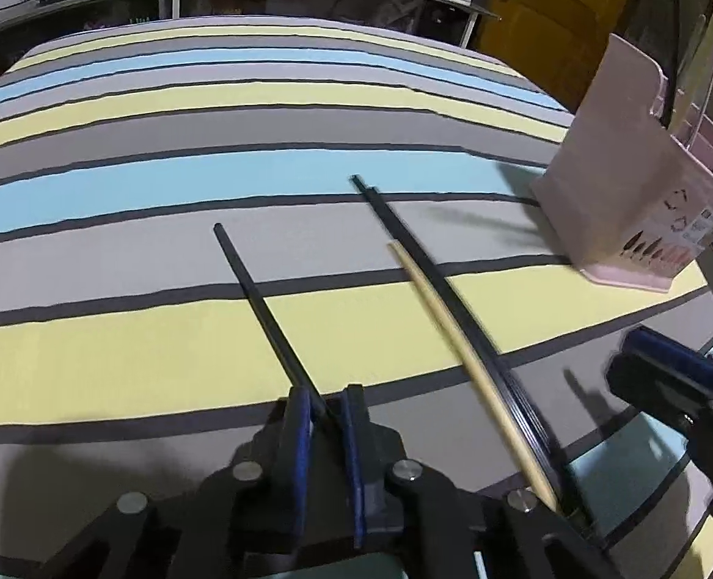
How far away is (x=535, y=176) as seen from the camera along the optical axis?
269mm

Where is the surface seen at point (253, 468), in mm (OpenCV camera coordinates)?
(-23, 41, 77)

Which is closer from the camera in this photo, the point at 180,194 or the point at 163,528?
the point at 163,528

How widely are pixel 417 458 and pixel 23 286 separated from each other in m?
0.18

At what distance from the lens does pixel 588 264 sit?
20.6cm

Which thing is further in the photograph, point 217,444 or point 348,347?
point 348,347

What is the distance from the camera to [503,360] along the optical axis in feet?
0.51

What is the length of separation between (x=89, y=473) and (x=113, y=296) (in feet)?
0.23

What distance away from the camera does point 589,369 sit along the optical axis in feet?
0.54

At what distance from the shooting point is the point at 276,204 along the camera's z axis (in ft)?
0.58

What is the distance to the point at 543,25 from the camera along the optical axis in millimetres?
1175

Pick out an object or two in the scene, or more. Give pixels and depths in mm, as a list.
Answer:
- striped counter (82,223): 144 mm

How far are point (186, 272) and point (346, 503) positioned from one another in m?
0.11

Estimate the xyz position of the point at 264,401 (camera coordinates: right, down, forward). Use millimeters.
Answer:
(-31, 38, 122)

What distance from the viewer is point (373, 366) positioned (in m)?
0.14

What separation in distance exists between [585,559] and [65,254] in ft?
0.67

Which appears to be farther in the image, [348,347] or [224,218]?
[224,218]

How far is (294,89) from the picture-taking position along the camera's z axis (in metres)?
0.26
